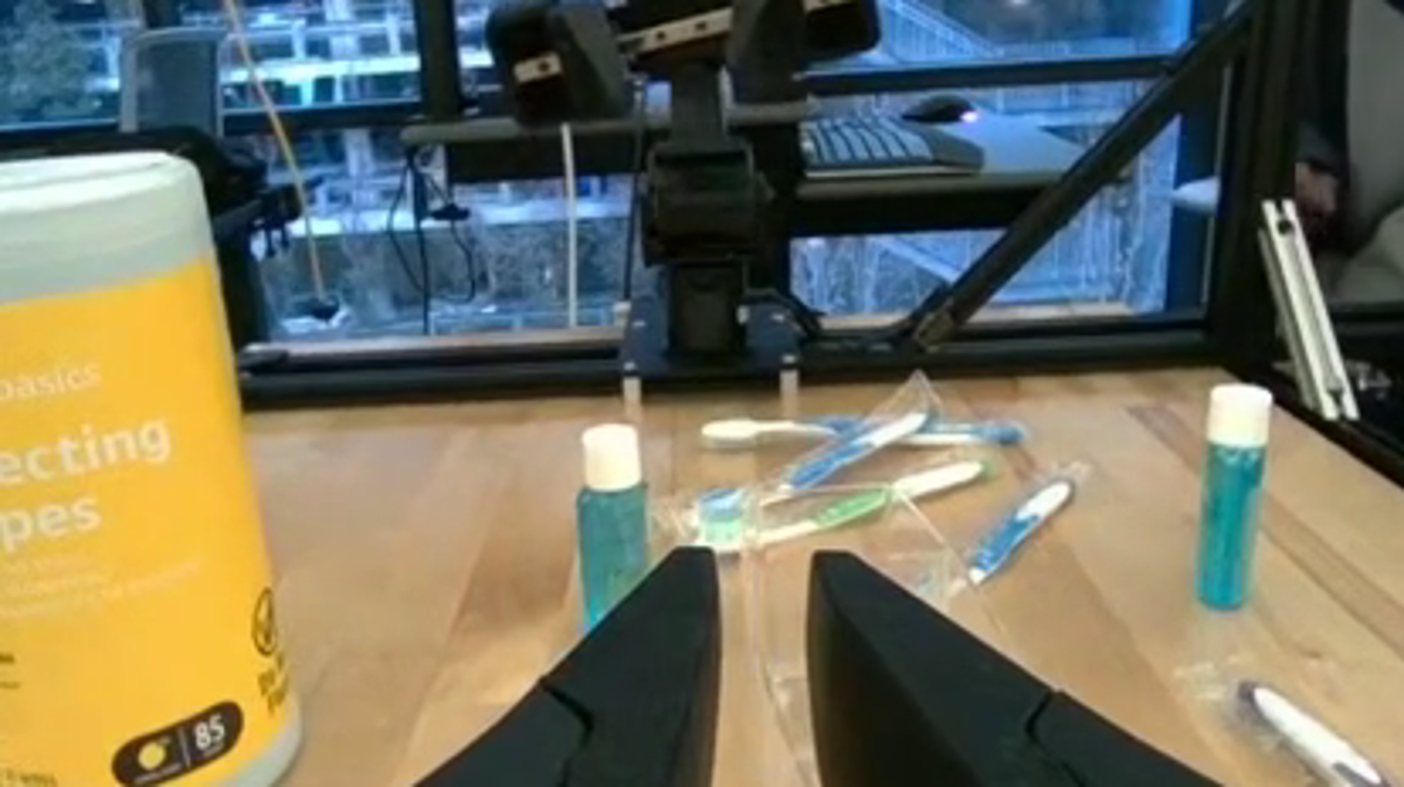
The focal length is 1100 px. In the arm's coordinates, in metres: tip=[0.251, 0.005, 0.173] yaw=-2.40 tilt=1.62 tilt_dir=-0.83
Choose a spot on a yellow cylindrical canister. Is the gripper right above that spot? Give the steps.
Yellow cylindrical canister: pixel (15, 276)
Where the gripper would land: below the image
Offset right in the image: about -0.181 m
Offset up in the image: about 0.187 m
Image right, in the arm's axes = (cos(yaw), sin(yaw)) = (cos(-2.40), sin(-2.40)) = (-0.737, -0.675)
Image up, in the arm's axes = (-sin(yaw), cos(yaw)) = (0.675, -0.737)
Move = offset right * image right + offset up * image up = -0.181 * (-0.737, -0.675) + 0.187 * (0.675, -0.737) = (0.260, -0.016) m
Goal = tip + move = (0.251, 0.005) + (0.260, -0.016) = (0.511, -0.011) m
Distance to move = sqrt(0.260^2 + (-0.016)^2) = 0.260 m
Lined up (within 0.02 m)? 0.260 >= 0.02, so no
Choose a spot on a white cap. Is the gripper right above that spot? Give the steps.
White cap: pixel (1236, 429)
Where the gripper would land: below the image
Offset right in the image: about 0.220 m
Offset up in the image: about 0.320 m
Image right, in the arm's axes = (cos(yaw), sin(yaw)) = (cos(-2.40), sin(-2.40)) = (-0.737, -0.675)
Image up, in the arm's axes = (-sin(yaw), cos(yaw)) = (0.675, -0.737)
Move = offset right * image right + offset up * image up = 0.220 * (-0.737, -0.675) + 0.320 * (0.675, -0.737) = (0.054, -0.384) m
Goal = tip + move = (0.251, 0.005) + (0.054, -0.384) = (0.305, -0.379) m
Distance to move = sqrt(0.054^2 + (-0.384)^2) = 0.388 m
Lined up (within 0.02 m)? 0.388 >= 0.02, so no
